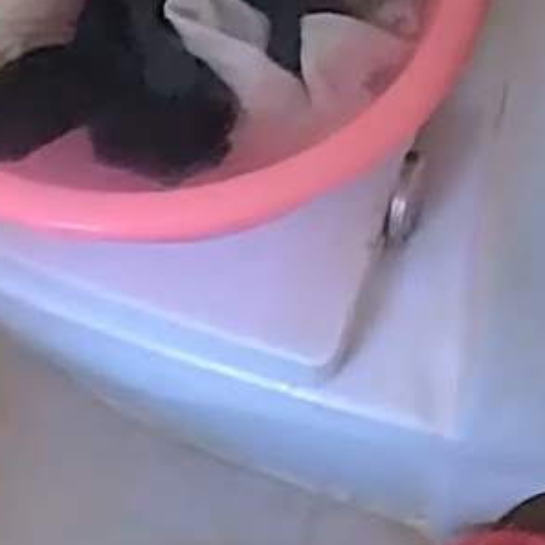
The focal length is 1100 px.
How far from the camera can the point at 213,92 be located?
653 millimetres

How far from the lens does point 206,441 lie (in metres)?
1.118

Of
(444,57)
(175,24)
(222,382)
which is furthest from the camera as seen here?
(222,382)

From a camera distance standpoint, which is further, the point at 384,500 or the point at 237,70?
the point at 384,500

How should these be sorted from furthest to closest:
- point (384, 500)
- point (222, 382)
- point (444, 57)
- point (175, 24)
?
point (384, 500) → point (222, 382) → point (175, 24) → point (444, 57)

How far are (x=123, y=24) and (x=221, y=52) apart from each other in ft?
0.214

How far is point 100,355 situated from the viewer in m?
0.778

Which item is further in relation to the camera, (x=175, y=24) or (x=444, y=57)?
(x=175, y=24)

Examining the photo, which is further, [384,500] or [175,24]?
[384,500]

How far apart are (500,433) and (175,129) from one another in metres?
0.270

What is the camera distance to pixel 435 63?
1.975 ft

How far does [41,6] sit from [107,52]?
0.198ft

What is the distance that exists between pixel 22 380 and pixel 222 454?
22.0cm

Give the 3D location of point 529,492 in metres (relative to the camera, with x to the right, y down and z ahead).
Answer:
(0.191, 0.164, 0.805)

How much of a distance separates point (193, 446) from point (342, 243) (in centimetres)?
48.2

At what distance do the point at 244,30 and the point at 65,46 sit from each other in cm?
11.0

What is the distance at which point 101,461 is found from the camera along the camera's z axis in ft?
3.678

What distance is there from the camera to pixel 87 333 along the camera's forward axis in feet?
2.464

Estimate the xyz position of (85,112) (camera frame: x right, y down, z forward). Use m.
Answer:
(-0.110, -0.094, 0.659)

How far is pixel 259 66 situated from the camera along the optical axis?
2.140ft

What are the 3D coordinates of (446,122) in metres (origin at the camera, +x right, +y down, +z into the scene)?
(0.114, -0.098, 0.712)

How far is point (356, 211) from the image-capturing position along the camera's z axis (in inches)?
27.30

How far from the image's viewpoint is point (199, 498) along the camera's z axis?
1102mm
